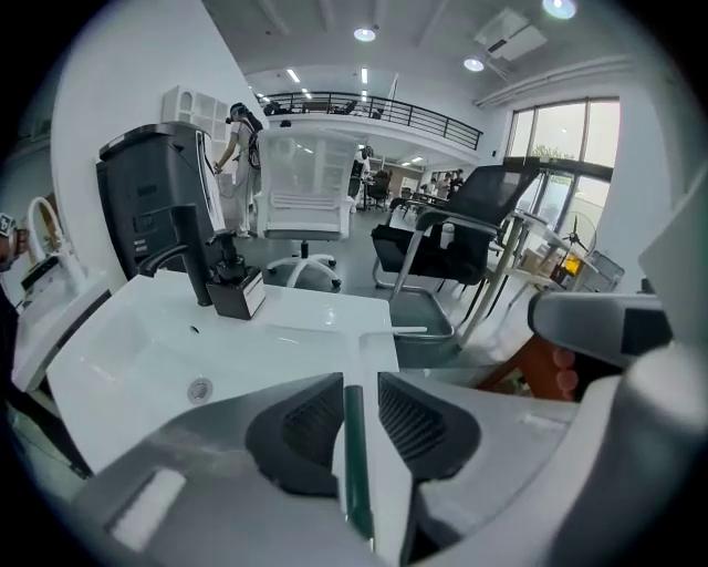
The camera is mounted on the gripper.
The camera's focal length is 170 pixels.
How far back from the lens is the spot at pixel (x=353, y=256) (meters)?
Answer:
About 1.544 m
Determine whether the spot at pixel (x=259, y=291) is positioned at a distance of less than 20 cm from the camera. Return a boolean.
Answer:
False
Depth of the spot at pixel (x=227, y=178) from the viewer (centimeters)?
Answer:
About 129.6 cm
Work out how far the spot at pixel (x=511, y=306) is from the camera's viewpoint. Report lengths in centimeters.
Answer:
About 130.1 cm
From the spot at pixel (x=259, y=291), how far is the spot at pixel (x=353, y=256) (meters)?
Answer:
About 1.327 m
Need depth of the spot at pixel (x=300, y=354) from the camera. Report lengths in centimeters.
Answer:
About 21.1 cm
